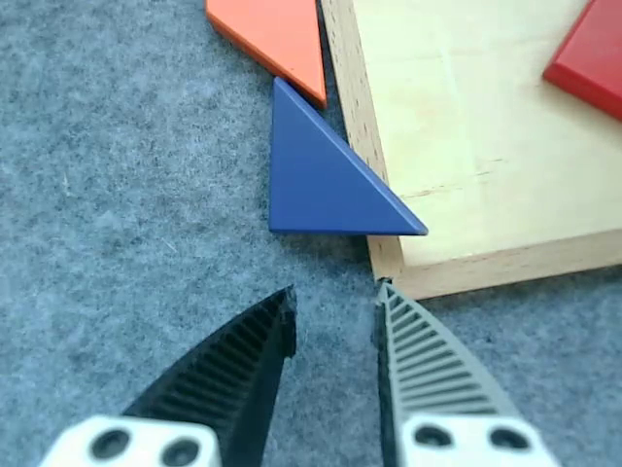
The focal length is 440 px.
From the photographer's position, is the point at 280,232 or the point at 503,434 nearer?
the point at 503,434

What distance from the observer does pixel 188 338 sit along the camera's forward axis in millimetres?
138

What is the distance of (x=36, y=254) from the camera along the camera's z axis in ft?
0.477

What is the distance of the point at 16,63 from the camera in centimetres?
15.4

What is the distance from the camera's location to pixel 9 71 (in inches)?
6.05

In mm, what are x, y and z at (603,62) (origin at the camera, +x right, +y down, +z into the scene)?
(82, -48, 123)

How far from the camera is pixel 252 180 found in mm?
141

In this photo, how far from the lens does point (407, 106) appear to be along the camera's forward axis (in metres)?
0.137

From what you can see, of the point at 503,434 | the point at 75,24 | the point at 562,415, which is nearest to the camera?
the point at 503,434

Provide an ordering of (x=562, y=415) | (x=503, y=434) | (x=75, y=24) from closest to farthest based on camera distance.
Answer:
(x=503, y=434)
(x=562, y=415)
(x=75, y=24)

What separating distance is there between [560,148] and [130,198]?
13.4cm

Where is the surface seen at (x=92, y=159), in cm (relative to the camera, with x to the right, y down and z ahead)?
(-7.3, -2.5, 14.7)

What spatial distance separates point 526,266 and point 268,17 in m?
0.105

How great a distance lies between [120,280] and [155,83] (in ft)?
0.217

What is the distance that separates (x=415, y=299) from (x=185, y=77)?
0.338ft

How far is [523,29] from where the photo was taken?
5.33 inches

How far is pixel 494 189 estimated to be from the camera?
132 mm

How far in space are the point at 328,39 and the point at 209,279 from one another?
8.5 cm

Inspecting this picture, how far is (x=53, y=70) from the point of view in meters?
0.152

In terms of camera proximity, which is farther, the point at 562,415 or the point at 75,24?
the point at 75,24

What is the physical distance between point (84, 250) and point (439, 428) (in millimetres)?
122

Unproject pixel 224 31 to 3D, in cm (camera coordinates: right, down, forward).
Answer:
(-2.7, -6.3, 13.8)

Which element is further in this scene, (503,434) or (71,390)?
(71,390)
